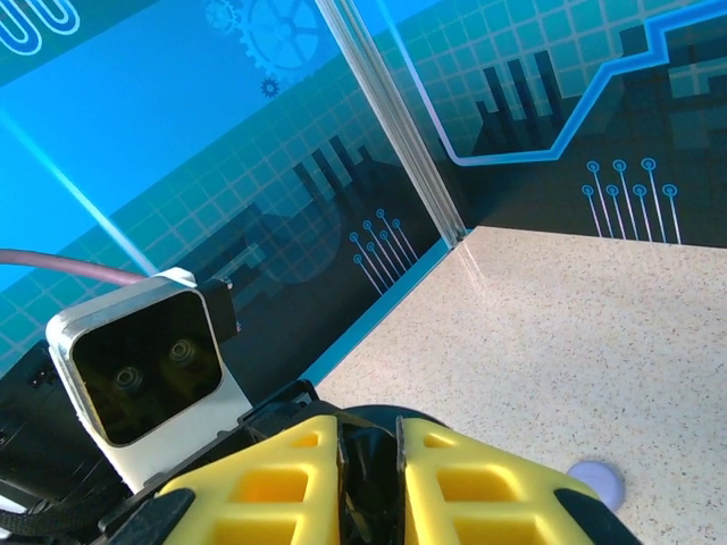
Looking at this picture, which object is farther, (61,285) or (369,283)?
(369,283)

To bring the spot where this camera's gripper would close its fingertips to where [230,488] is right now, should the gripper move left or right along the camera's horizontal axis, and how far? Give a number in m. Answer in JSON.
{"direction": "left", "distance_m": 0.021}

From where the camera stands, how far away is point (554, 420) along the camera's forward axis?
19.34 inches

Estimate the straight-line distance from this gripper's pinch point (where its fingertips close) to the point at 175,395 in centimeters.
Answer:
8.3

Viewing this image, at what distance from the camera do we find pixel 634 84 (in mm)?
509

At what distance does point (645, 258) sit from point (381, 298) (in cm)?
46.1

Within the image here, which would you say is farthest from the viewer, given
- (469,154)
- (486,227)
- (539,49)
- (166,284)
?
(486,227)

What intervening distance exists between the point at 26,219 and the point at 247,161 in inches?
12.28

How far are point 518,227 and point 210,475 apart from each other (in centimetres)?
82.4

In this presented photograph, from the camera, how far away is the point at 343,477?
7.7cm

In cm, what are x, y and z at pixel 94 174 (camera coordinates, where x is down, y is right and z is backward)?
(-14.3, -37.6, -61.4)

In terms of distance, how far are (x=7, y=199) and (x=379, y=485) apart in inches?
26.76

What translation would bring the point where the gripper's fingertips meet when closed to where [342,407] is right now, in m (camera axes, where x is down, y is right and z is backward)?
(0.166, -0.036, -0.595)

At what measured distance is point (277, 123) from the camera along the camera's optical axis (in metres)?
0.738

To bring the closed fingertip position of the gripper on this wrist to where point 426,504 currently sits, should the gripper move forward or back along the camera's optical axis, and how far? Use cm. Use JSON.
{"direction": "back", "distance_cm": 3.5}

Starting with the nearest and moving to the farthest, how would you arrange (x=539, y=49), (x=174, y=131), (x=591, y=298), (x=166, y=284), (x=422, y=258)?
(x=166, y=284), (x=539, y=49), (x=591, y=298), (x=174, y=131), (x=422, y=258)

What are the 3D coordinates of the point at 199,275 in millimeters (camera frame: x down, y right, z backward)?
(-3, -264, -708)

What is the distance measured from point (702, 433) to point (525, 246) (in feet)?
1.351

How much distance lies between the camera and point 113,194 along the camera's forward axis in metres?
0.629

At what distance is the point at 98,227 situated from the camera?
625 millimetres

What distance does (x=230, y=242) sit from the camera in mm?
726

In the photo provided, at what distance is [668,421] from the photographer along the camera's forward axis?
1.406ft

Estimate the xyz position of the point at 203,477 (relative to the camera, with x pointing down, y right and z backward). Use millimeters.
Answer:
(30, -24, -66)

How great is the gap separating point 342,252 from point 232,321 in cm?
67.0

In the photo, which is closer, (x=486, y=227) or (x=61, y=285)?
(x=61, y=285)

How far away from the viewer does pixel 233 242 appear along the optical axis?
0.730 meters

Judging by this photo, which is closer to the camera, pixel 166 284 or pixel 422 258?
pixel 166 284
